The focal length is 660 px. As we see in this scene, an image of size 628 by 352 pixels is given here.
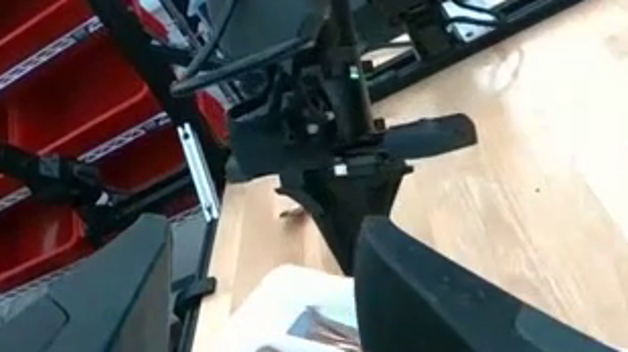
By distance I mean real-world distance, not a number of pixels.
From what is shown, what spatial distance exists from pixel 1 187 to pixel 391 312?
7.511 feet

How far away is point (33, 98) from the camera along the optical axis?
2.038 meters

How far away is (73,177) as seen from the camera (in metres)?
0.992

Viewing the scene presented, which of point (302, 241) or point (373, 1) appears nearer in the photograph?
point (302, 241)

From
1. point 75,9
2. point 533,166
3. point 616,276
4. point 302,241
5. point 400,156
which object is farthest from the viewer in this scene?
point 75,9

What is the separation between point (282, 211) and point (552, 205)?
0.332 m

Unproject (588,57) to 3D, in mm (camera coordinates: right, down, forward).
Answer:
(298, -134, 777)

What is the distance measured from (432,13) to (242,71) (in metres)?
0.570

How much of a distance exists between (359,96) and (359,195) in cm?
6.6

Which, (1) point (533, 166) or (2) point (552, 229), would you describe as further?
(1) point (533, 166)

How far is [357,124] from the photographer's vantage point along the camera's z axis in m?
0.444

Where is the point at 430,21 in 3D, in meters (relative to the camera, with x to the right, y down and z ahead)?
(0.152, -0.210, 0.907)

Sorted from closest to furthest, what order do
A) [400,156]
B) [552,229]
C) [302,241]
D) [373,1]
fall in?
[400,156]
[552,229]
[302,241]
[373,1]

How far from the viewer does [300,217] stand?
32.04 inches

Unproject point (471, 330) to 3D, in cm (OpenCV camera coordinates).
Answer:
(1.6, 1.6, 7.4)

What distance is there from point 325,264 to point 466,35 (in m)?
0.402

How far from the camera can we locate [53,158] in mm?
996

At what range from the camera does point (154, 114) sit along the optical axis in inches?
76.02

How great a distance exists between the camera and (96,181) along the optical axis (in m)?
1.037

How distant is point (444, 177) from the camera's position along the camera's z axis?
733 mm

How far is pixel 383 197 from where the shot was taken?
0.465 meters

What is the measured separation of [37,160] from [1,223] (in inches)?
60.81

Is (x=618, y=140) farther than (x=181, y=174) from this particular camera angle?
No
